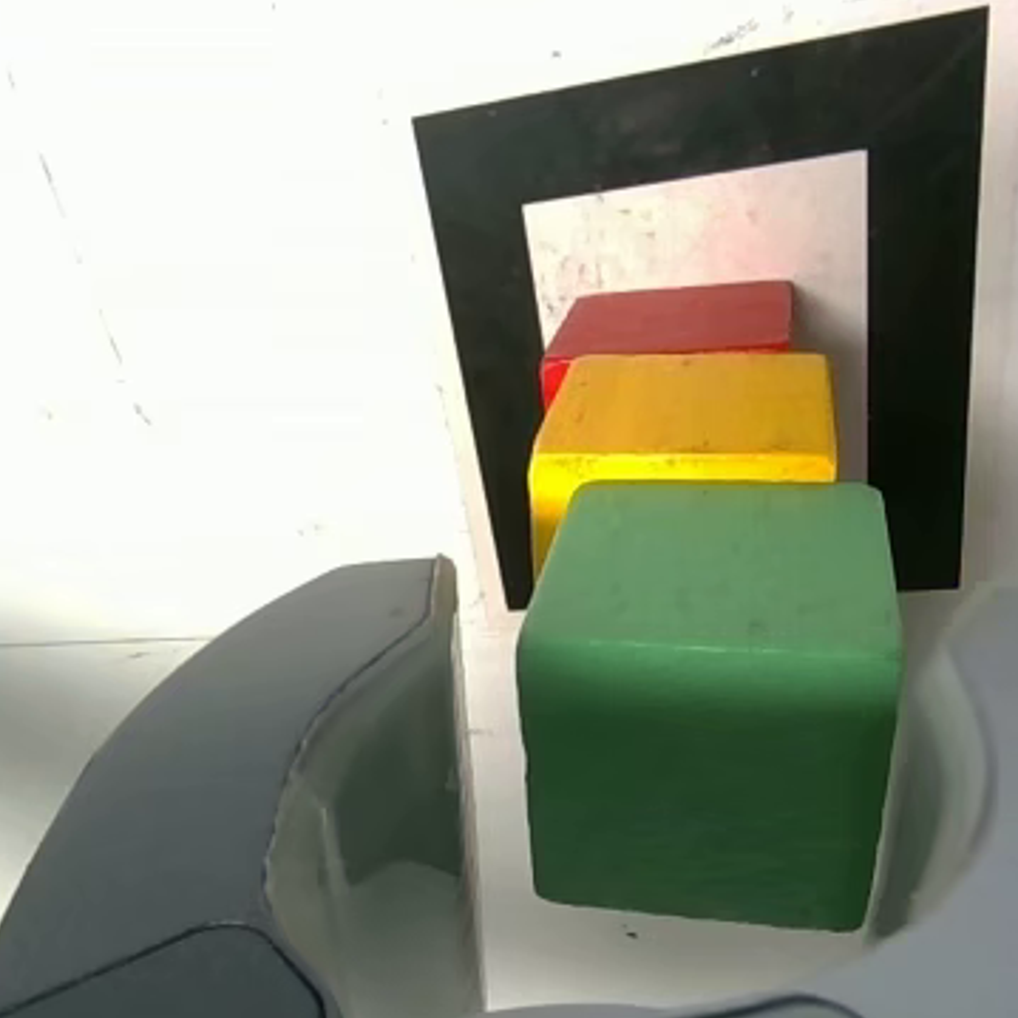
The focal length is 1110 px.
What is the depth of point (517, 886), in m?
0.311
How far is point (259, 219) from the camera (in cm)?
22.2
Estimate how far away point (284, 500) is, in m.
0.258
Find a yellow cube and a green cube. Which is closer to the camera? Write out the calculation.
Yellow cube: at (690, 418), depth ≈ 15.5 cm
Green cube: at (710, 650), depth ≈ 11.2 cm
Comparison: 11.2 < 15.5
Answer: green cube
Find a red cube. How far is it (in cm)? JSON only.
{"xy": [696, 319], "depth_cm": 19.2}
